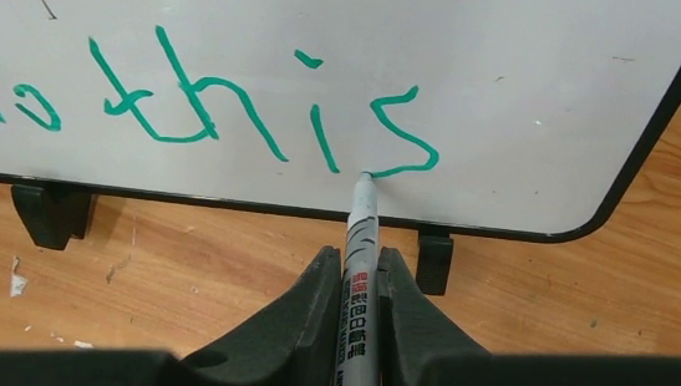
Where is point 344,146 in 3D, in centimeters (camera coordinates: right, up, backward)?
(0.2, 1.6, -18.2)

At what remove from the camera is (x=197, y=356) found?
7.9 cm

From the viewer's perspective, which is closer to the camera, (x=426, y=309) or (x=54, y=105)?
(x=426, y=309)

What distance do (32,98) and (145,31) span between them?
0.192 feet

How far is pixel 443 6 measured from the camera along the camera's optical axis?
0.458ft

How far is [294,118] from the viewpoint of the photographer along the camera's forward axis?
0.178m

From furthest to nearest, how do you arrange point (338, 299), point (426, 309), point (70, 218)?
point (70, 218)
point (338, 299)
point (426, 309)

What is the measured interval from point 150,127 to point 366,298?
113mm

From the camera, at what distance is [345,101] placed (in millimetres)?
169

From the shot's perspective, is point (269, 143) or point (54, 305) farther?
point (54, 305)

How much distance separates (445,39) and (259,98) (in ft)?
0.206

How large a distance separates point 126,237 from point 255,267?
0.060m

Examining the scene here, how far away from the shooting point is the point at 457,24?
142mm

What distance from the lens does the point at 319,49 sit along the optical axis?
0.513ft

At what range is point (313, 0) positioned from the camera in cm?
14.6

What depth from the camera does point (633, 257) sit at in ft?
0.746

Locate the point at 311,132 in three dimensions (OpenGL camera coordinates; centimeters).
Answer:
(-0.9, 2.0, -18.1)
